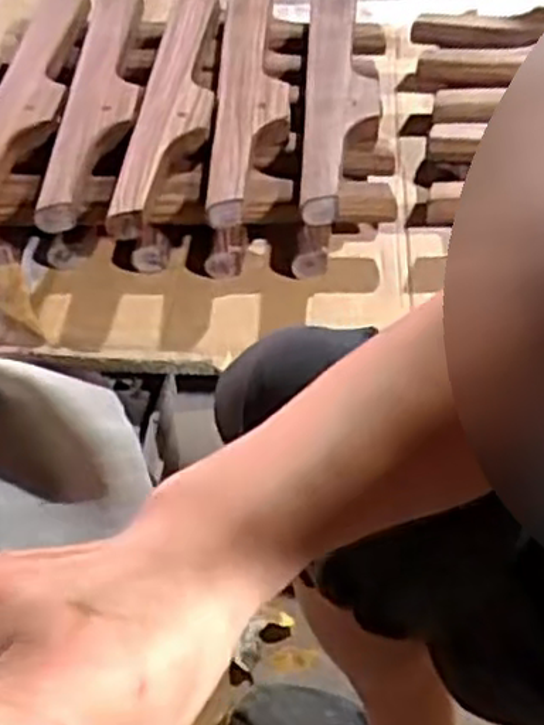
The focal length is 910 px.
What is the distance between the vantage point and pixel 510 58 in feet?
4.51

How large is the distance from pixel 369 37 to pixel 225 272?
57.9 cm

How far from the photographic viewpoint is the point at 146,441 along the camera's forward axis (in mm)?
936

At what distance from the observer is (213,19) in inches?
57.96

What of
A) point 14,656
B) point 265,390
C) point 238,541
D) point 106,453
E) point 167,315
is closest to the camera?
point 14,656

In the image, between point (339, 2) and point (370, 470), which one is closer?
point (370, 470)

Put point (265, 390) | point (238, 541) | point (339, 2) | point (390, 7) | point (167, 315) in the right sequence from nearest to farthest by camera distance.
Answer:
1. point (238, 541)
2. point (265, 390)
3. point (167, 315)
4. point (339, 2)
5. point (390, 7)

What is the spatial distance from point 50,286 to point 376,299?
406 mm

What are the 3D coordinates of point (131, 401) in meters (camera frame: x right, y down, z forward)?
(-0.153, 0.042, 0.999)

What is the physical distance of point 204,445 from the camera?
1.21 meters

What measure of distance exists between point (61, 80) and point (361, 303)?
597 millimetres

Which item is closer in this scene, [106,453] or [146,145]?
[106,453]

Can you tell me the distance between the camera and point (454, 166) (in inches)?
47.74

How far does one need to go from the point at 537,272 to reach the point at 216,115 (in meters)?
0.82

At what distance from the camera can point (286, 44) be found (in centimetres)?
142.9

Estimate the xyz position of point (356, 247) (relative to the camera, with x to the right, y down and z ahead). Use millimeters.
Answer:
(107, -146, 1149)

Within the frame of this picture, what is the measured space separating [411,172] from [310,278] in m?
0.33

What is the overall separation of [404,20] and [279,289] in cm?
80.6

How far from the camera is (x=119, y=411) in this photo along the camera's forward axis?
94.0 cm

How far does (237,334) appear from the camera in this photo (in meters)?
1.04

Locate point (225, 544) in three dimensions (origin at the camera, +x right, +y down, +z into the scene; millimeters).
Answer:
(-15, 59, 297)

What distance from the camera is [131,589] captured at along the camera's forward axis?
26.1 cm

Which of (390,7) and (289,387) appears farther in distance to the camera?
(390,7)
